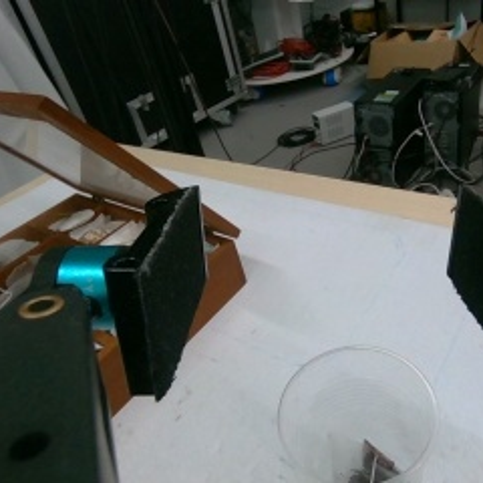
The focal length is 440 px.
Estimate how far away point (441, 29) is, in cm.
248.4
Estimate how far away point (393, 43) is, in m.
2.438
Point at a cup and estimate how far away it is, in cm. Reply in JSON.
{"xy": [357, 405], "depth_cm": 21.7}
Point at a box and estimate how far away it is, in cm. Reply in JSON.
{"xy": [413, 45], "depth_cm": 237.1}
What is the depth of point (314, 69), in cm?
288.4
